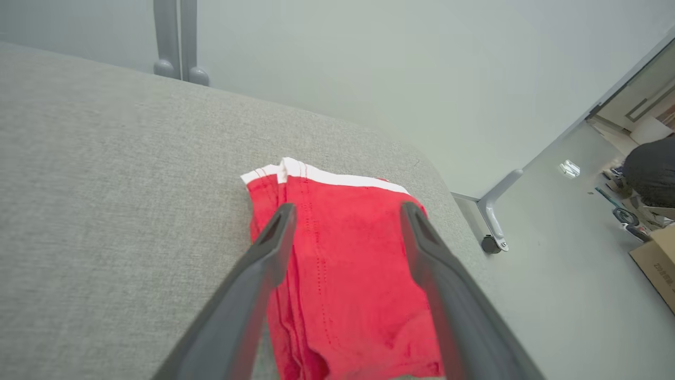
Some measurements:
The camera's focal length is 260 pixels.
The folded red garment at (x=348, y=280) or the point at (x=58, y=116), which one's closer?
It's the folded red garment at (x=348, y=280).
